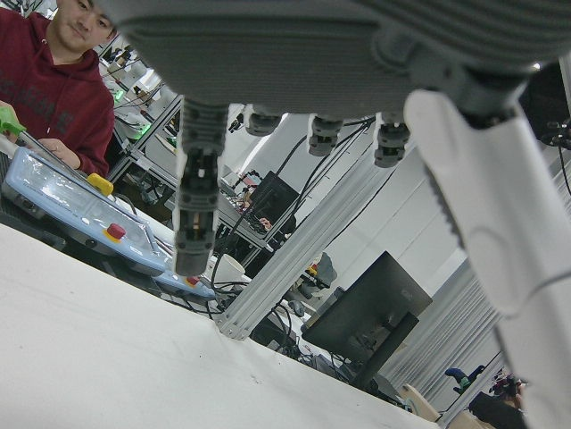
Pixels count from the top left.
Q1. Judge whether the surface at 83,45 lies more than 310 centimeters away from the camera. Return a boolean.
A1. false

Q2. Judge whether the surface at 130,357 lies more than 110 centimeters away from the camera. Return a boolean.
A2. false

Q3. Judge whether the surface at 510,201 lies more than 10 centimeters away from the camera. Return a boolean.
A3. false

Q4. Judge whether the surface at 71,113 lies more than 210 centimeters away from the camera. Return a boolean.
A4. false

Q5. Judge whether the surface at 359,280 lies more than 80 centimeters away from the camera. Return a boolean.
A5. true

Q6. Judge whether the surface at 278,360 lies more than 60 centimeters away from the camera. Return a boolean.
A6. true

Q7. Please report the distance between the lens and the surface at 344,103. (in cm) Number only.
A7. 10.2

